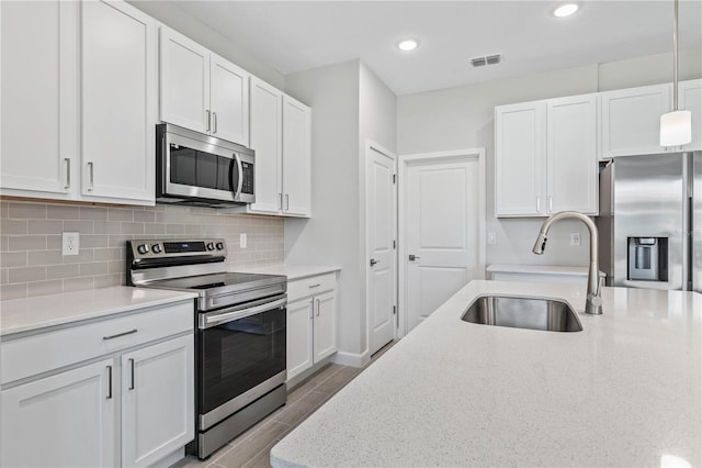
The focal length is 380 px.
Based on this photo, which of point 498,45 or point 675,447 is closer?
point 675,447

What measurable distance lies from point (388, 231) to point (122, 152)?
2.66 m

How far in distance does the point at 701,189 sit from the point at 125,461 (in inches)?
151

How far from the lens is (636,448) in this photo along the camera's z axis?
1.81 feet

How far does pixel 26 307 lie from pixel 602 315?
2.32 meters

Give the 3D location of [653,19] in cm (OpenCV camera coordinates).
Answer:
(221, -157, 275)

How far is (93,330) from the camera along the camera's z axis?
1517mm

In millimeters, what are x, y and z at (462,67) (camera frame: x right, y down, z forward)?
(1059, -1580, 3574)

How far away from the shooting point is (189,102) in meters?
2.31

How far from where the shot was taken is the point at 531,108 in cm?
342

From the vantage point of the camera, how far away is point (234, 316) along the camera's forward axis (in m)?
2.13

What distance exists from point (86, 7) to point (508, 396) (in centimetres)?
231

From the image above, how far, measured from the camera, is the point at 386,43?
10.2 ft

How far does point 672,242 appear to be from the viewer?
272 cm

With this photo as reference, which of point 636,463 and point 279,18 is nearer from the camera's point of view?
point 636,463

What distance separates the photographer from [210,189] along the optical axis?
2.40 meters

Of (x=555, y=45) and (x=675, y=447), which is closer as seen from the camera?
(x=675, y=447)

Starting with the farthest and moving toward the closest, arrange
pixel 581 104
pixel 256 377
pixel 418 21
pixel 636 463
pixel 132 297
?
pixel 581 104, pixel 418 21, pixel 256 377, pixel 132 297, pixel 636 463

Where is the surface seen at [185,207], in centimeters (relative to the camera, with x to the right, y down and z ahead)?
(-116, -19, 264)

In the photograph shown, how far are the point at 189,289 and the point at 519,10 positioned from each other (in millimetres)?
2832

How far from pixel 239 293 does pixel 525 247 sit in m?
2.85

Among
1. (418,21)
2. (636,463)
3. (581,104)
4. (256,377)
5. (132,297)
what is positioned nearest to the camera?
(636,463)

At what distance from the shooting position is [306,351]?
116 inches
